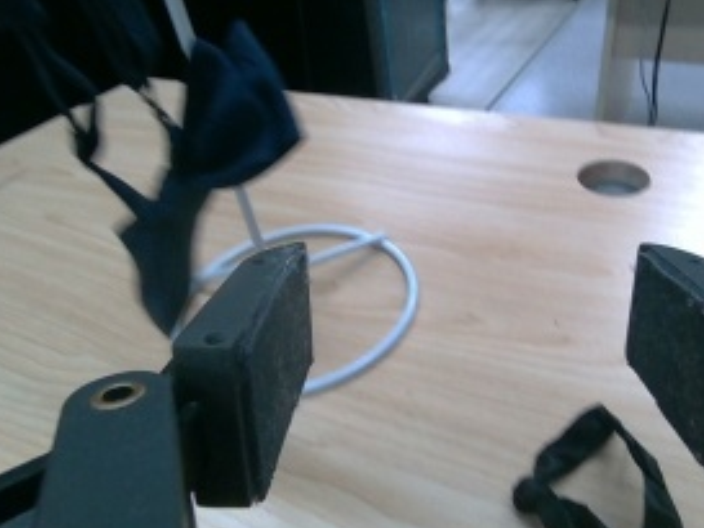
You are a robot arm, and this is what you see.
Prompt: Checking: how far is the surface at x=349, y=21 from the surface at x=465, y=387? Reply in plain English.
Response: Somewhere around 139.5 centimeters.

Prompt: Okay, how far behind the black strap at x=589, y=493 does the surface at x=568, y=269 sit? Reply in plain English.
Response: by 9.8 centimeters

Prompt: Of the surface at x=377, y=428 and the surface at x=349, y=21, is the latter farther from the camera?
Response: yes

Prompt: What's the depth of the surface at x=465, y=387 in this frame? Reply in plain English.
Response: Roughly 25.9 centimeters from the viewpoint.

